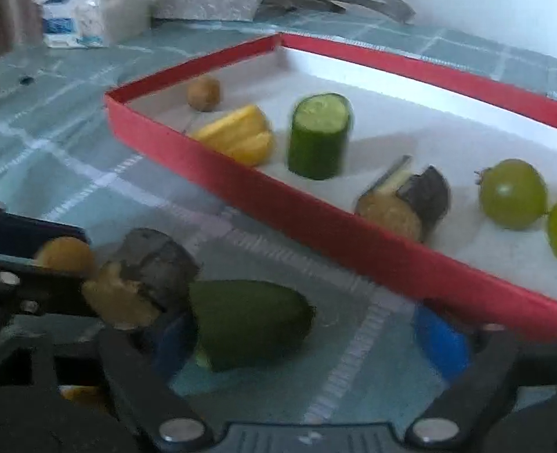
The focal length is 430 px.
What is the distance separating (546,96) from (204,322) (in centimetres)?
39.0

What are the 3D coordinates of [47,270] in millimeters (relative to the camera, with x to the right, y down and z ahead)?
(-87, 18, 147)

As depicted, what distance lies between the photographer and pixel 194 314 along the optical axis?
0.132m

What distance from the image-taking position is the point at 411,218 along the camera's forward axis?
0.167 m

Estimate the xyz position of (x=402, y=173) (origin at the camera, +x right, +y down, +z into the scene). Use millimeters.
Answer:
(54, -23, 184)

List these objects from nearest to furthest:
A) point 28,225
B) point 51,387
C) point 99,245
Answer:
1. point 51,387
2. point 28,225
3. point 99,245

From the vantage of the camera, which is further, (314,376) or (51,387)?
(314,376)

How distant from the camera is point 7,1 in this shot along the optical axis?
87.5cm

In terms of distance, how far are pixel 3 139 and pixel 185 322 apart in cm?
29.4

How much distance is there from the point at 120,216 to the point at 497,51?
469mm

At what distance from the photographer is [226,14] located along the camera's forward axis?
51.6 cm

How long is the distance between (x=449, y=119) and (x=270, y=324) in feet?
0.742

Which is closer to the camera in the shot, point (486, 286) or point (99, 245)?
point (486, 286)

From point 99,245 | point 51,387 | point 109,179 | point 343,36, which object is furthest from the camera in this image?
point 343,36

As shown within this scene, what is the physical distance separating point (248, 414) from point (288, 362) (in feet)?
0.084

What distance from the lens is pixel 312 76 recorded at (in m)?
0.361

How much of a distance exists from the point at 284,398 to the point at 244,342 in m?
0.027

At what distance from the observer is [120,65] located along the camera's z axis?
0.424 meters

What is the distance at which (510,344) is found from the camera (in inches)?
3.16

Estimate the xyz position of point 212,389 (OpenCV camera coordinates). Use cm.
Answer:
(-2.4, 5.8, 14.5)

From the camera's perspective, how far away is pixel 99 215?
225 millimetres

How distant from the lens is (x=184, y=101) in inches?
12.75
